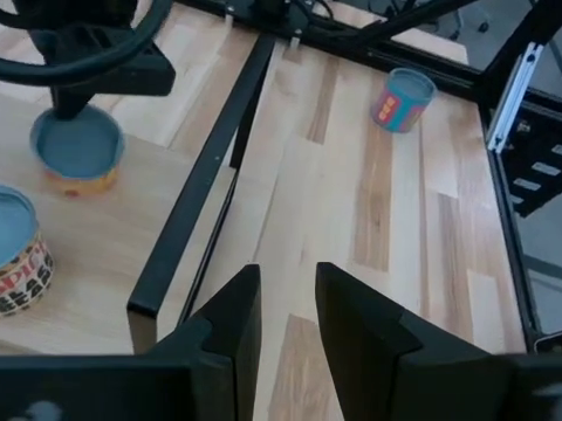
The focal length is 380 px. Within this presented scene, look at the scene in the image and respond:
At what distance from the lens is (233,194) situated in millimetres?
373

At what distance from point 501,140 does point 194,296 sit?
1.616ft

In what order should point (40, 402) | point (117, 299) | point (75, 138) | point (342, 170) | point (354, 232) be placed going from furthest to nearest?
point (342, 170), point (354, 232), point (75, 138), point (117, 299), point (40, 402)

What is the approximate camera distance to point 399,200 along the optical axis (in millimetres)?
453

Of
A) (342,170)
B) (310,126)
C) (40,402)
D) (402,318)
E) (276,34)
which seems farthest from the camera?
(276,34)

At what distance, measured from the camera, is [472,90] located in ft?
2.04

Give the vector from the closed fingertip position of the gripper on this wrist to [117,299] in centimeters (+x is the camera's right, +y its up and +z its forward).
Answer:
(-11.5, -4.2, 14.4)

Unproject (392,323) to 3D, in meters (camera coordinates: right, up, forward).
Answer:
(0.020, -0.021, 0.070)

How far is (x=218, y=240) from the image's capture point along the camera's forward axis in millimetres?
356

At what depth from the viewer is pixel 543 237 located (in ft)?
5.51

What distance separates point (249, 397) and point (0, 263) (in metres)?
0.19

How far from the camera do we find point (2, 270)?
7.58 inches

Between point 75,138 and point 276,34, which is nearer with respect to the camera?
point 75,138

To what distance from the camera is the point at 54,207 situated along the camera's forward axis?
28.1cm

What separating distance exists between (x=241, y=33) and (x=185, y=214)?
0.51m

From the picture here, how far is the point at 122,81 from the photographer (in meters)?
0.19

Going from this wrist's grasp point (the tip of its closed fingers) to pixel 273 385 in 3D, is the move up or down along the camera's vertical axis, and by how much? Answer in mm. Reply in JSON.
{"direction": "down", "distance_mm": 116}

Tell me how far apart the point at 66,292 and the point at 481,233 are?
0.43 m

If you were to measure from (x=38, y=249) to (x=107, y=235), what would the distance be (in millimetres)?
66

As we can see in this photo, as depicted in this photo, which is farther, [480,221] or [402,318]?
[480,221]

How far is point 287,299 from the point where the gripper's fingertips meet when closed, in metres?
0.24

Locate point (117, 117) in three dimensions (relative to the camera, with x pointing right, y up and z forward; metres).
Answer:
(-0.184, 0.104, 0.412)

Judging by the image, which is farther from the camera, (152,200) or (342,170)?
(342,170)

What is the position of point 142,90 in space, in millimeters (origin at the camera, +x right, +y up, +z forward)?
(-77, 66, 203)

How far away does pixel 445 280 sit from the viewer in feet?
1.31

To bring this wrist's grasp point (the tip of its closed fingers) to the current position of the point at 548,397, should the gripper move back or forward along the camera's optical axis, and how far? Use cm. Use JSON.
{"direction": "back", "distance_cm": 7.2}

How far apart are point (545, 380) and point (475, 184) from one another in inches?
20.65
